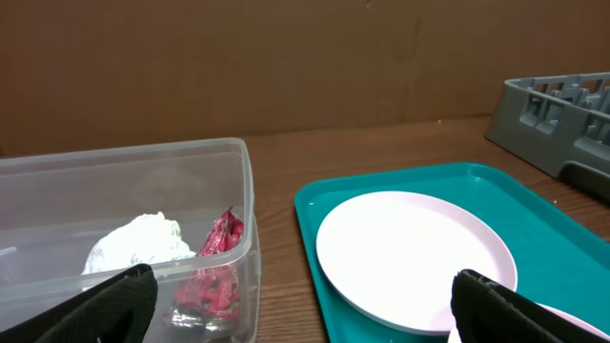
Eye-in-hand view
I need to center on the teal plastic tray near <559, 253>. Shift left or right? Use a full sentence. Relative to the end effector, the teal plastic tray near <559, 253> falls on the right.
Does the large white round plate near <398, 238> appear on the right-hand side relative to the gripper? Yes
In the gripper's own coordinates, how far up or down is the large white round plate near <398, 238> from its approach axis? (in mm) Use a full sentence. The up/down move of the end effector in its own frame that lines it up with the large white round plate near <398, 238> is 143mm down.
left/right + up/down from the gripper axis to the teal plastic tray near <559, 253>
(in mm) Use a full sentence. To line the gripper up with the teal plastic tray near <559, 253> in its own frame, it should move 265mm right and 144mm down.
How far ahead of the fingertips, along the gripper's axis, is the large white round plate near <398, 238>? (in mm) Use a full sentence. Counting only the direction the gripper points, the large white round plate near <398, 238> is ahead of the jaw tips by 204mm.
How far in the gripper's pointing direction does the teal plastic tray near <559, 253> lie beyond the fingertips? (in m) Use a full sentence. The along-axis distance from the fingertips to the teal plastic tray near <559, 253> works out to 0.179m.
